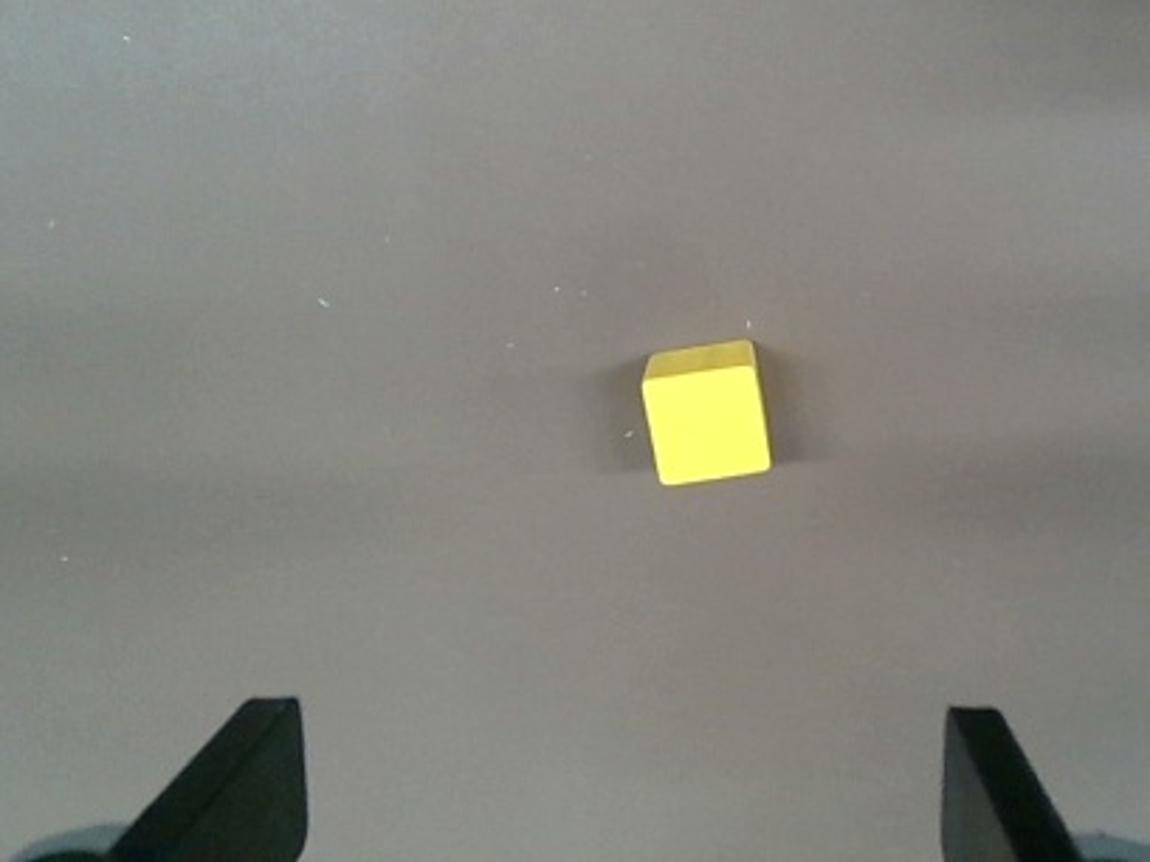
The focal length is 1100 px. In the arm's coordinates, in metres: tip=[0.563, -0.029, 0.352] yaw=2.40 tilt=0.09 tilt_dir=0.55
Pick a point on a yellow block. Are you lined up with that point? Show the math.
Yellow block: pixel (703, 390)
Going straight down, the gripper lands at: (694, 309)
Error right in the image ~ 0.005 m
Error up in the image ~ -0.026 m
Image right, in the arm's axes = (cos(yaw), sin(yaw)) = (cos(2.40), sin(2.40)) = (-0.737, 0.675)
Image up, in the arm's axes = (-sin(yaw), cos(yaw)) = (-0.675, -0.737)
Move = error right * image right + error up * image up = 0.005 * (-0.737, 0.675) + (-0.026) * (-0.675, -0.737) = (0.014, 0.023) m
New position = tip + move = (0.563, -0.029) + (0.014, 0.023) = (0.577, -0.006) m
Distance to move = sqrt(0.014**2 + 0.023**2) = 0.027 m
Lined up (within 0.02 m)? 0.027 >= 0.02, so no
